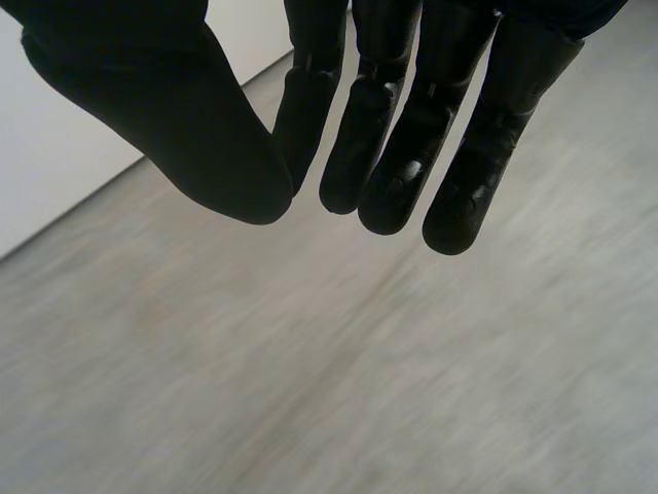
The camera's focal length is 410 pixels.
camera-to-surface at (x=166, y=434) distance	55 centimetres
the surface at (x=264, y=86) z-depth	95 centimetres
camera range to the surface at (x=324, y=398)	56 centimetres
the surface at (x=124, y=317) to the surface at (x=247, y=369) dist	23 centimetres
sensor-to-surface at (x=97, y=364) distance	62 centimetres
